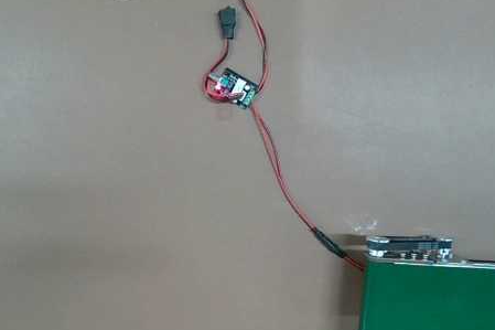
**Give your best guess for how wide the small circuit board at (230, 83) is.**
about 3.4 centimetres

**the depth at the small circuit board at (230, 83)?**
about 55.3 centimetres

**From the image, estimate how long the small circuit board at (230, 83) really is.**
about 5.0 centimetres

